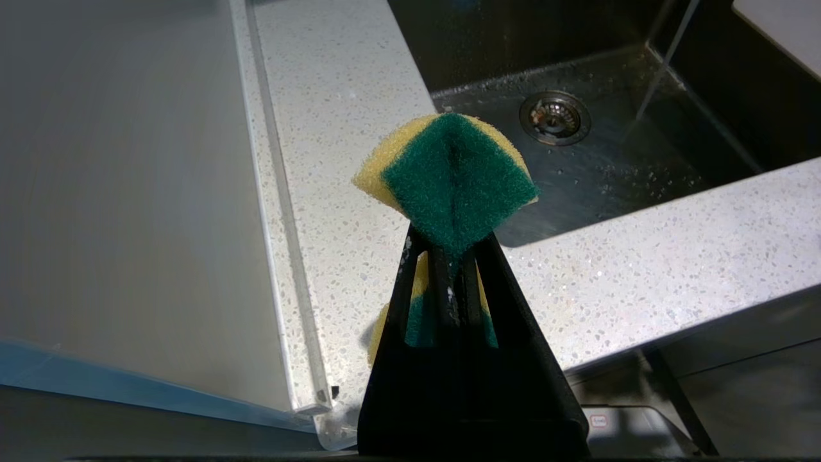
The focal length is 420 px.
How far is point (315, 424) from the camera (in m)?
0.28
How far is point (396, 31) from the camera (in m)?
0.48
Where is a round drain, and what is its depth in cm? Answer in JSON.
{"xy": [554, 117], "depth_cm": 70.7}
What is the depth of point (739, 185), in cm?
37.2
